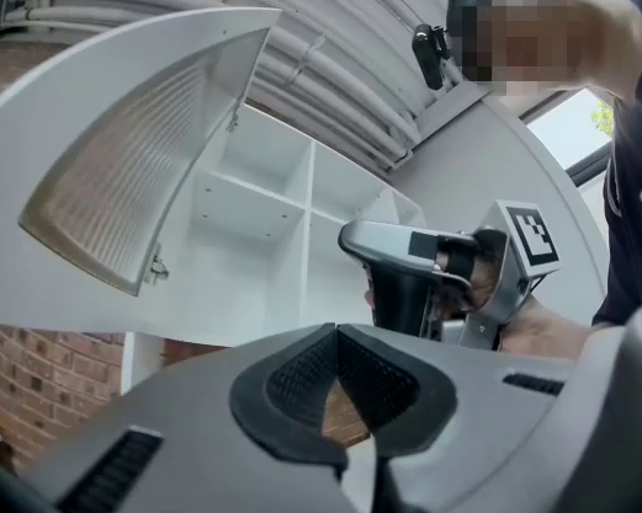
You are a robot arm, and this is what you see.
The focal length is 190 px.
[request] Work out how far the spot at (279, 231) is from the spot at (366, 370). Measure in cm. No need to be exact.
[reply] 52 cm
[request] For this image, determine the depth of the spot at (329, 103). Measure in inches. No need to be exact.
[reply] 36 in
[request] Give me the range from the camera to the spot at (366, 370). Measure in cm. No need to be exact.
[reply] 8 cm
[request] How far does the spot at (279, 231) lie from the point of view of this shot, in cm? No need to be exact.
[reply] 57 cm
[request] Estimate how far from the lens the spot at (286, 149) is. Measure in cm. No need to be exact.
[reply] 62 cm
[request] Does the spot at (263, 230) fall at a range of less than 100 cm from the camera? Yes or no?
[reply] yes
